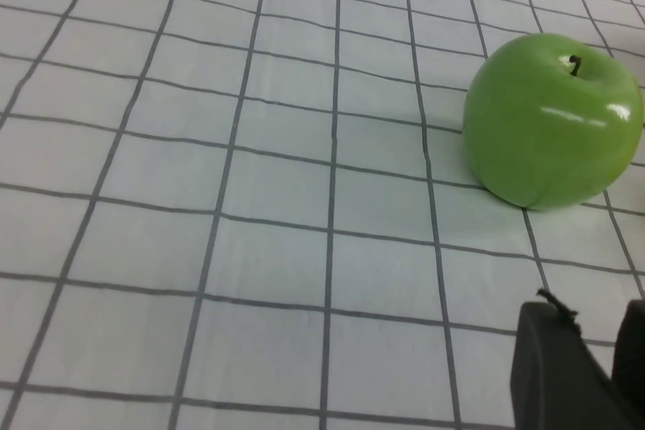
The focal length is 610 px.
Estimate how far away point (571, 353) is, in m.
0.095
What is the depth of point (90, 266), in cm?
22.5
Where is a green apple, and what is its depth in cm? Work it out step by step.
Location: (553, 121)
Edges: (468, 90), (631, 158)
Size in the image = sqrt((631 - 468)**2 + (158 - 90)**2) = 177 px
Actual size ~ 7.7 cm
Distance = focal length * actual size / size in the image = 610 * 7.7 / 177 = 26.5 cm
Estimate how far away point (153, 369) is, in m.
0.204
